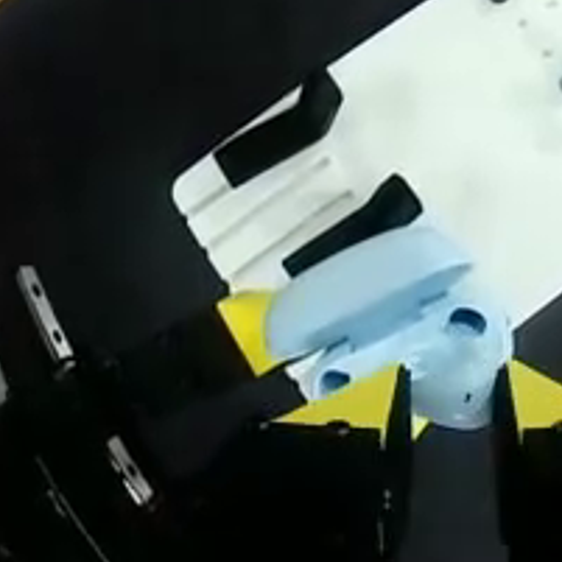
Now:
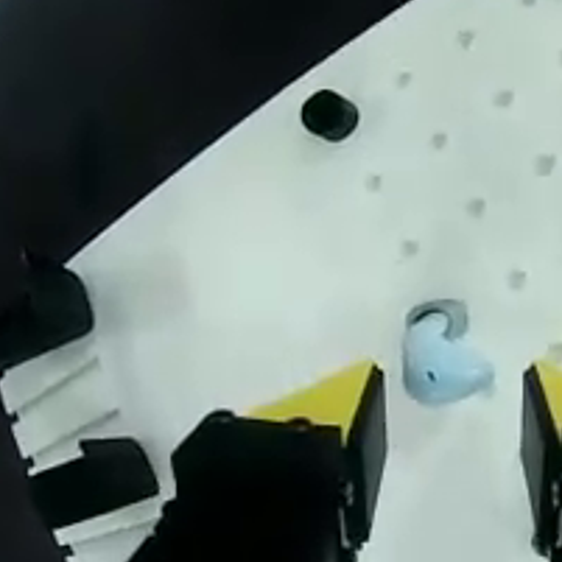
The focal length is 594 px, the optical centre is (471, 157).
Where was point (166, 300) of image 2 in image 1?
[391, 101]
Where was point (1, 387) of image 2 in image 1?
[191, 228]
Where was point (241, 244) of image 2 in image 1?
[447, 60]
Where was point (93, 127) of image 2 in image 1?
[287, 6]
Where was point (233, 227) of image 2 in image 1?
[439, 52]
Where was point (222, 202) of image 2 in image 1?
[428, 39]
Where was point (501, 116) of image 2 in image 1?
out of view
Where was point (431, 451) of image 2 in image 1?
out of view
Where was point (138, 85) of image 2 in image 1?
out of view
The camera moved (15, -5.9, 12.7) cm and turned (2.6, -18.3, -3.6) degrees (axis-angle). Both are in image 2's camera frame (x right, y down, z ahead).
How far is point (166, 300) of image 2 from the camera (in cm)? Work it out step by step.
In image 1: (391, 101)
Lens distortion: too large to triangulate
Estimated depth ~ 16.3 cm
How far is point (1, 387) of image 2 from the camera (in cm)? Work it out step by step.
In image 1: (191, 228)
Lens distortion: too large to triangulate
Estimated depth ~ 17.8 cm
